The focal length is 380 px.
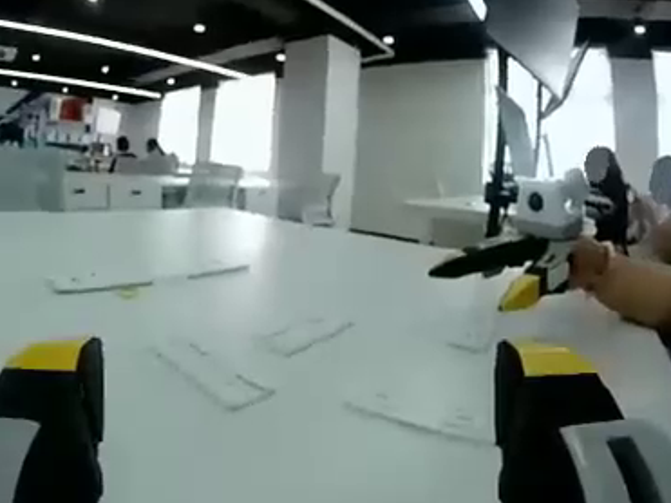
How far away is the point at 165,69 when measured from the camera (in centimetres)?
527.8

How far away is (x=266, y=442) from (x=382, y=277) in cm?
46.6

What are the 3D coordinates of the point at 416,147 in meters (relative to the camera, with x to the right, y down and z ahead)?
(1.082, -1.327, 4.804)

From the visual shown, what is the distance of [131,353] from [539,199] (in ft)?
1.48

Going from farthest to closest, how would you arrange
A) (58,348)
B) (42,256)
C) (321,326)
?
1. (42,256)
2. (321,326)
3. (58,348)

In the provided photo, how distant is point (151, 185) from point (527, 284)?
290.0 cm

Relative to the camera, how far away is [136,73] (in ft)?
17.31

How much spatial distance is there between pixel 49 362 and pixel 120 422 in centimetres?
15.8

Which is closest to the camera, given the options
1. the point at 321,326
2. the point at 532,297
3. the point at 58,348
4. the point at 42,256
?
the point at 58,348

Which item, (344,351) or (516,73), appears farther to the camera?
(516,73)

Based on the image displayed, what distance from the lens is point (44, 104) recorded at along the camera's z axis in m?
4.48

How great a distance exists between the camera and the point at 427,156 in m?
4.74

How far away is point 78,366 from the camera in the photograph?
80 millimetres

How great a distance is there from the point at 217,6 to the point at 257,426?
14.862ft

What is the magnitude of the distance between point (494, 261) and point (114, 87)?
6650mm

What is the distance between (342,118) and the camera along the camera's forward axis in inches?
175.86

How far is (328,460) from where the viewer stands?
0.20 metres

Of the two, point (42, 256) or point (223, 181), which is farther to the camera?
point (223, 181)

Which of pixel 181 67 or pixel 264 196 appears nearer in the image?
pixel 264 196

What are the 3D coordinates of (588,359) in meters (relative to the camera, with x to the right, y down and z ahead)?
(0.266, 0.123, 0.328)

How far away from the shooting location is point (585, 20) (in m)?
2.98

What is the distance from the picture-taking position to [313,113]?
4330 millimetres

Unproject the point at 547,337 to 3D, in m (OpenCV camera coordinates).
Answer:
(0.250, 0.109, 0.396)
